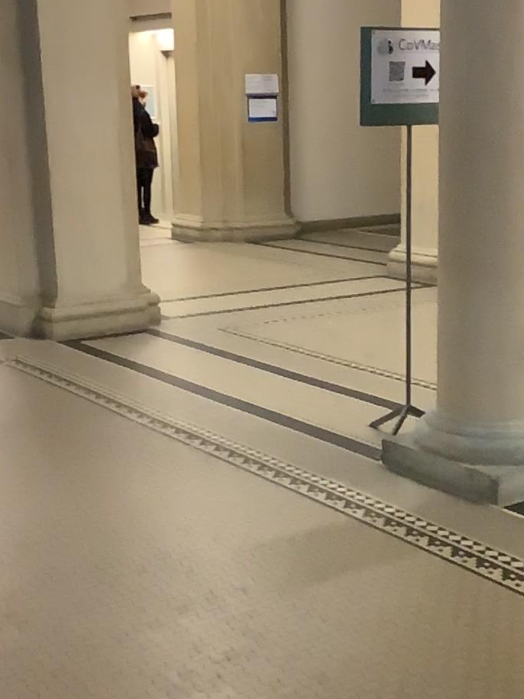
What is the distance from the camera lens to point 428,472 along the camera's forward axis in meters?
4.85

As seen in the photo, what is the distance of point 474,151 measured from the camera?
15.4ft

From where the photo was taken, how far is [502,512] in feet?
14.7

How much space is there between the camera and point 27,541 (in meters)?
4.32

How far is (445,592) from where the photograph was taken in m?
3.79

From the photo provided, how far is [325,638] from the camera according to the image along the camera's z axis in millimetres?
3501

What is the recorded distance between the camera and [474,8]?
14.9ft

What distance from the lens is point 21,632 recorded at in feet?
11.8
